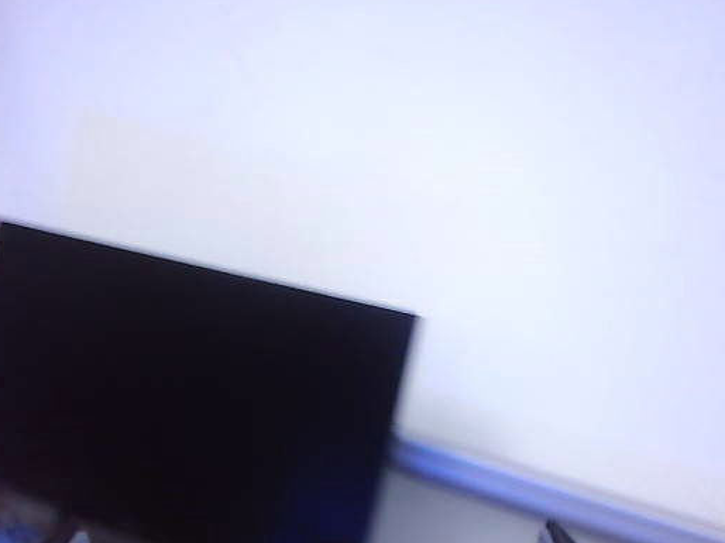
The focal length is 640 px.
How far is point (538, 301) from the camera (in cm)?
70.7
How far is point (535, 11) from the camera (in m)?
0.70
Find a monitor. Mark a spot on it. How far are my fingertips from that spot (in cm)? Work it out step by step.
Where the fingertips would meet: pixel (313, 522), depth: about 9.6 cm
Monitor: pixel (184, 404), depth: about 70.8 cm
Forward = object depth - fingertip depth = 70.8 - 9.6 = 61.2 cm
Right of the fingertips: about -20.0 cm
Down from the fingertips: about 10.7 cm
Distance = sqrt(forward^2 + right^2 + down^2) = sqrt(61.2^2 + (-20.0)^2 + 10.7^2) = 65.3 cm
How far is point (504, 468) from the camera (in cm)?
69.6
